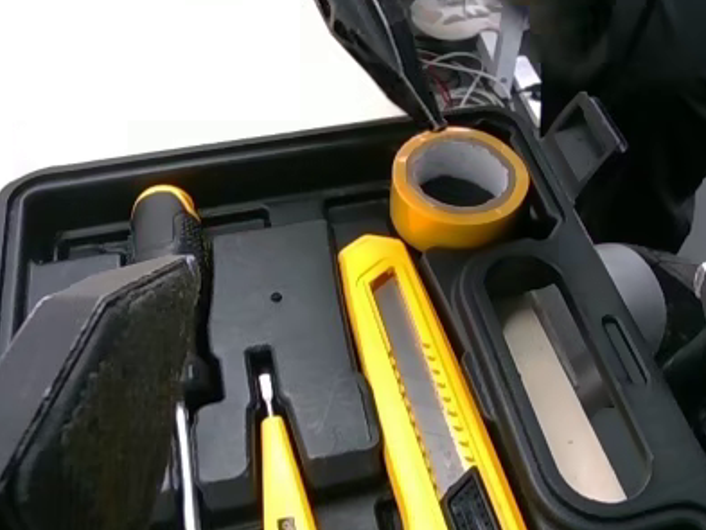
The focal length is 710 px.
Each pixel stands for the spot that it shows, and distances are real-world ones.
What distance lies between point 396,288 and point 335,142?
57 millimetres

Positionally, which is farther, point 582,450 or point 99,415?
point 582,450

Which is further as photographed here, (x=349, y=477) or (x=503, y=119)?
(x=503, y=119)

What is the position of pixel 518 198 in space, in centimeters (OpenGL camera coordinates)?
(5.1, 2.1, -21.7)

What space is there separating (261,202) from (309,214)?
0.055ft

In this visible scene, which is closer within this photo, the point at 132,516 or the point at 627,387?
the point at 132,516

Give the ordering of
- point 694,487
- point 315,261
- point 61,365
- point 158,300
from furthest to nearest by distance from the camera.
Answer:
point 315,261, point 694,487, point 158,300, point 61,365

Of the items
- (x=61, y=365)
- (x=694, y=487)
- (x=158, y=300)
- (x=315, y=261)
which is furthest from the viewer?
(x=315, y=261)

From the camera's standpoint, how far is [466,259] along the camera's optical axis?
0.217m

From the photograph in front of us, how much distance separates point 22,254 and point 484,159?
142mm

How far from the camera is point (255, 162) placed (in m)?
0.233

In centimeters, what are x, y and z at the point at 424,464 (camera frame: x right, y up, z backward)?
(1.8, -5.1, -17.6)

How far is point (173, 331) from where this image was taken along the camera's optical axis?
9.3 centimetres

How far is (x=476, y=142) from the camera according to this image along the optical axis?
22.9cm

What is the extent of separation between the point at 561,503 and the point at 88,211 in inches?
6.49

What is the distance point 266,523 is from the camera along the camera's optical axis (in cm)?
17.0

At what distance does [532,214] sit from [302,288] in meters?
0.080

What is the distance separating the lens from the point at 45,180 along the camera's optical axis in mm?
224

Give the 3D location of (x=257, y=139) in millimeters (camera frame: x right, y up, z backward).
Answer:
(-30, 40, -235)

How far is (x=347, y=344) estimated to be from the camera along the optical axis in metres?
0.203

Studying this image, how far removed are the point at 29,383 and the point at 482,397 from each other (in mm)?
142

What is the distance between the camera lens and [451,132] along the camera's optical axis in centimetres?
23.1

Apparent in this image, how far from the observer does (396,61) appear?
0.201 m
